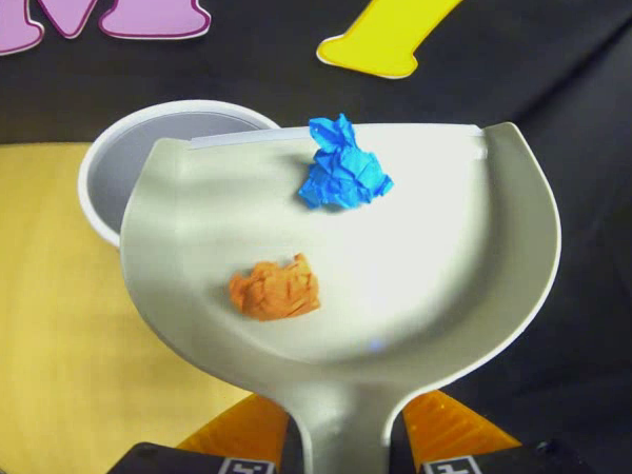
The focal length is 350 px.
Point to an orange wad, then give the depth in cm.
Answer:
(274, 289), 15.9 cm

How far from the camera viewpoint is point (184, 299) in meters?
0.16

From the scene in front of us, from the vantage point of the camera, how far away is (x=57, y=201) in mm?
422

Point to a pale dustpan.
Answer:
[407, 263]

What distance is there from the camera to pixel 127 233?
14.7 centimetres

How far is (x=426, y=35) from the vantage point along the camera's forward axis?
0.35m

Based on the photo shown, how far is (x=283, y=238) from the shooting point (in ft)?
0.58

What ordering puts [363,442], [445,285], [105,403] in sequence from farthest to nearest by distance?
1. [105,403]
2. [445,285]
3. [363,442]

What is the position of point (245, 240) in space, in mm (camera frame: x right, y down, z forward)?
(-37, 2, 177)

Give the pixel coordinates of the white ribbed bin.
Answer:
(133, 158)

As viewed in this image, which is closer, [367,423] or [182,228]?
[367,423]

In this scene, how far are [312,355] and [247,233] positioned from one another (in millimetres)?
79

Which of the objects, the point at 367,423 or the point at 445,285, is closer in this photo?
the point at 367,423

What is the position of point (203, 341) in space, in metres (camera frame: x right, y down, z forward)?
(-0.051, 0.053, 0.139)

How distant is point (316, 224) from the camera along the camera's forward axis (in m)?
0.18

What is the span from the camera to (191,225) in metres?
0.18

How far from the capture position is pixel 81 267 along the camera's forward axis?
386 millimetres

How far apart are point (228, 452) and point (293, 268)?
0.340 ft

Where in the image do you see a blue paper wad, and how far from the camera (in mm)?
(341, 169), 167 mm

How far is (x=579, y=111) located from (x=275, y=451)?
0.64m

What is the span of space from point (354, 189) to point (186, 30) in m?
0.37
